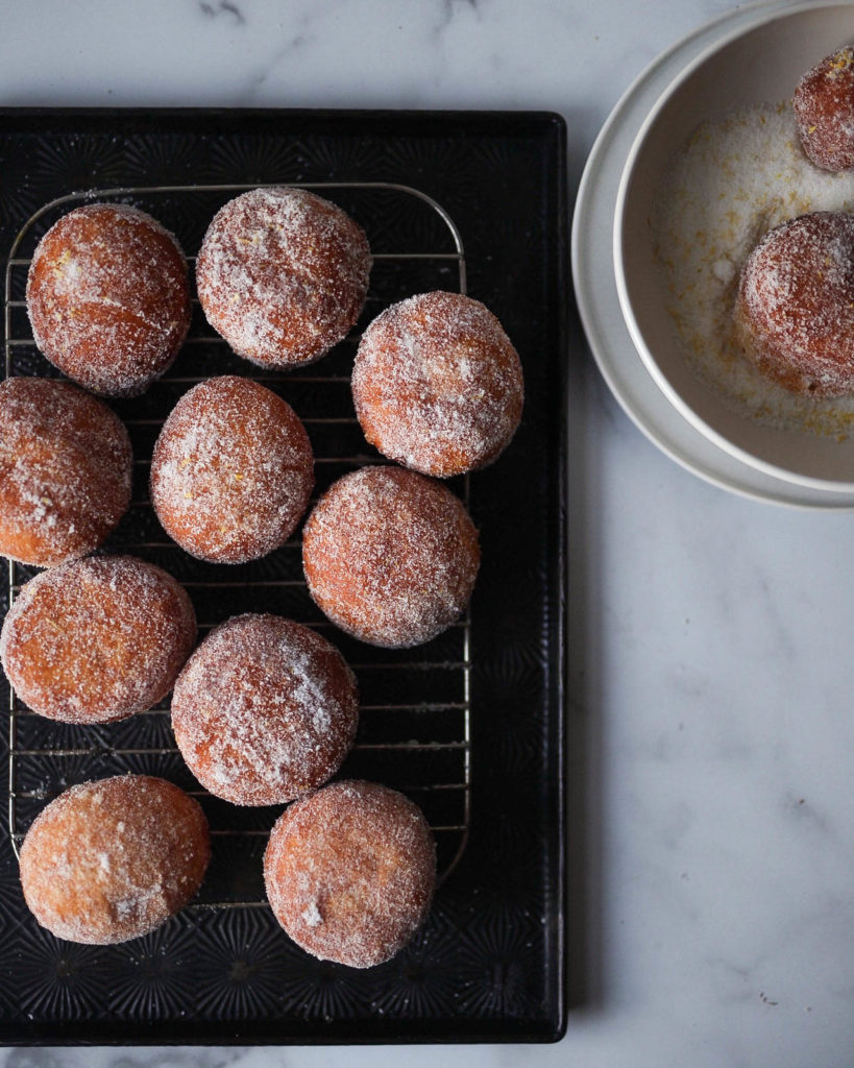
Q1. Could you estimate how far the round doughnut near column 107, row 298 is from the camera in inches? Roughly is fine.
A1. around 22 inches

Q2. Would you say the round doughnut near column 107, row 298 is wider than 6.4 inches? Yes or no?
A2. no

